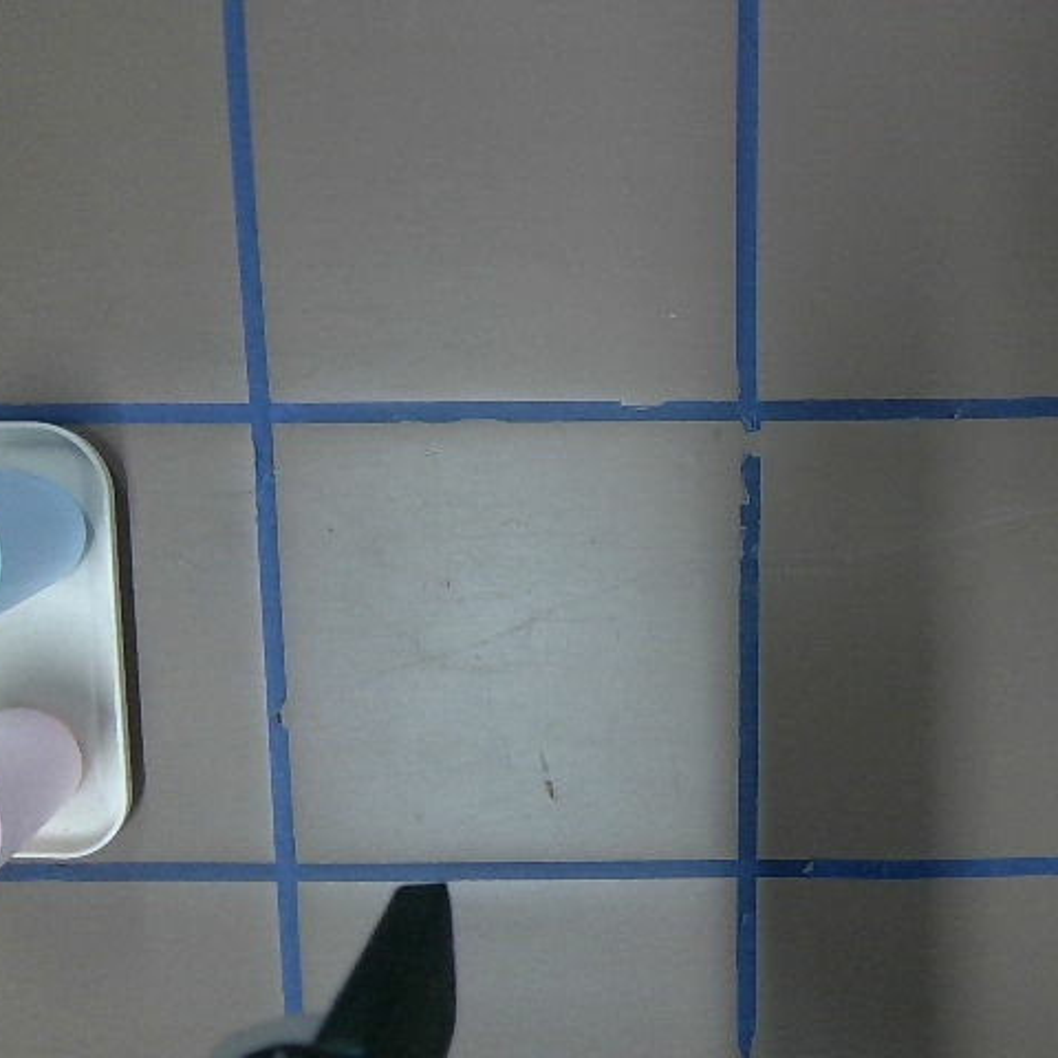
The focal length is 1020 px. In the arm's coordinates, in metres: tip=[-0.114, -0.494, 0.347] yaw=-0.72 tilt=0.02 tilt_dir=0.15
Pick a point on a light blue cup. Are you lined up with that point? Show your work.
Light blue cup: pixel (27, 530)
Where the gripper would land: (699, 578)
Offset right in the picture ≈ -0.296 m
Offset up in the picture ≈ 0.037 m
Picture right, in the arm's axes = (cos(yaw), sin(yaw)) = (cos(-0.72), sin(-0.72)) = (0.752, -0.659)
Picture up, in the arm's axes = (-sin(yaw), cos(yaw)) = (0.659, 0.752)
Move = offset right × picture right + offset up × picture up = -0.296 × (0.752, -0.659) + 0.037 × (0.659, 0.752) = (-0.198, 0.223) m
Goal = tip + move = (-0.114, -0.494) + (-0.198, 0.223) = (-0.312, -0.271) m
Length of the move = √((-0.198)² + 0.223²) = 0.298 m
Lined up (within 0.02 m)? 0.298 ≥ 0.02, so no
